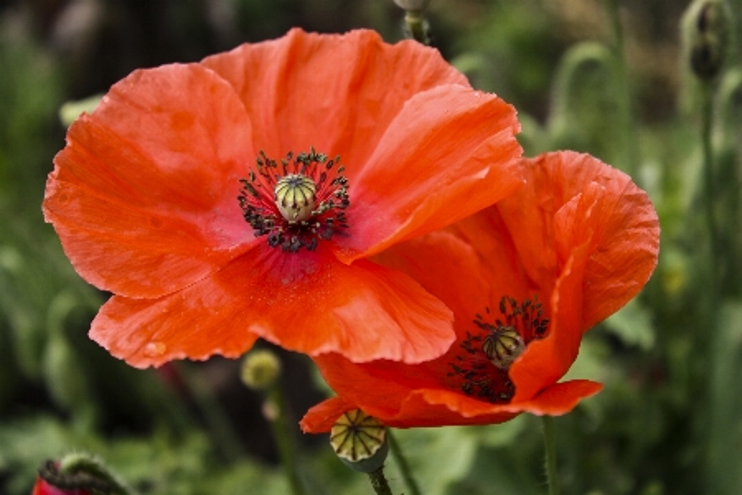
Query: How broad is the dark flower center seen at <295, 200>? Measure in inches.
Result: 0.8
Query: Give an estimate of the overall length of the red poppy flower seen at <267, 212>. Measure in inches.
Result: 3.2
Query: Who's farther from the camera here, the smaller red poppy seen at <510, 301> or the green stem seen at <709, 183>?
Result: green stem
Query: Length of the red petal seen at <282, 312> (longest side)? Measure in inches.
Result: 2.2
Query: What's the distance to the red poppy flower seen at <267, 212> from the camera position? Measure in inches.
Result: 10.8
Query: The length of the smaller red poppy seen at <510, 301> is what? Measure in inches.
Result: 2.7
